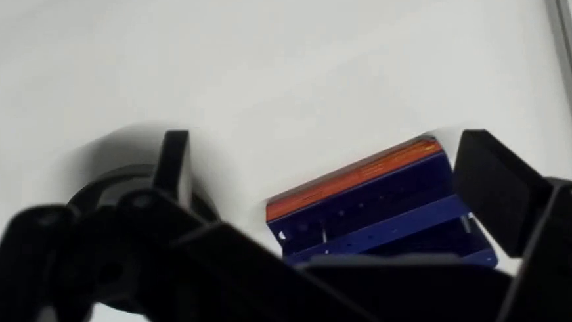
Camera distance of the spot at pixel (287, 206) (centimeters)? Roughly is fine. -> 56 cm
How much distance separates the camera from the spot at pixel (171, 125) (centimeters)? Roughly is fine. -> 51 cm
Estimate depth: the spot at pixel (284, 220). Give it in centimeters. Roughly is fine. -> 55 cm
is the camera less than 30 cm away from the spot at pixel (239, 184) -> No
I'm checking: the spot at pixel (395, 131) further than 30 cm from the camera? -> Yes
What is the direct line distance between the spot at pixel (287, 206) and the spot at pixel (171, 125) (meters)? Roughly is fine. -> 0.16 m
